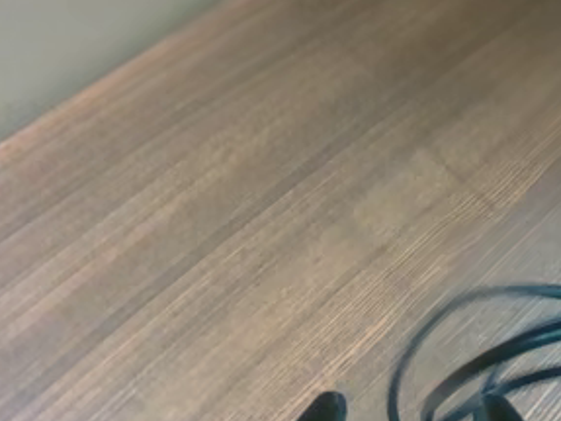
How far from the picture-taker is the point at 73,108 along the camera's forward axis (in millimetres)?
655

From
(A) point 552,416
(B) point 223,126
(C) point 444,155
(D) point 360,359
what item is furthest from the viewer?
(B) point 223,126

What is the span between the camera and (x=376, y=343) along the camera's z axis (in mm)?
486

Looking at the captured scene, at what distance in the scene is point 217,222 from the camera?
0.564m

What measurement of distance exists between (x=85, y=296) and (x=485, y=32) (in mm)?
447

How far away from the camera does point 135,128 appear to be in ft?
2.069

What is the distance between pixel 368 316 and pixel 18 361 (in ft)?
0.876

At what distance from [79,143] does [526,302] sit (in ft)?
1.397

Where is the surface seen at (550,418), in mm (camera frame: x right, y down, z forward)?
(195, 152, 433)

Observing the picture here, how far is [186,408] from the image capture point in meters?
0.489

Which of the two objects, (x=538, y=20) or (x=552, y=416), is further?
(x=538, y=20)

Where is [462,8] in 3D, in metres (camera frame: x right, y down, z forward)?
(0.191, -0.214, 0.645)

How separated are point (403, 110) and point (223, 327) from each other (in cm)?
25.5

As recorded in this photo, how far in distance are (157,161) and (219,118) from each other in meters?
0.069

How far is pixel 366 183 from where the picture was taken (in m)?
0.558

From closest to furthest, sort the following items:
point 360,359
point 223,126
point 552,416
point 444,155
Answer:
point 552,416, point 360,359, point 444,155, point 223,126

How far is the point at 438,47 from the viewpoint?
24.54 inches

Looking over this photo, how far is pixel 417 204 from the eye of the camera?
539 millimetres

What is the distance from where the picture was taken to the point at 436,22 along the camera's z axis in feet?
2.102

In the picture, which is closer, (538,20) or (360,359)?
(360,359)

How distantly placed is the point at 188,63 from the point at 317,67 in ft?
0.423

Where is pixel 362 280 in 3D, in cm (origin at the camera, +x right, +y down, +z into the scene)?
(6.7, 5.7, 51.3)
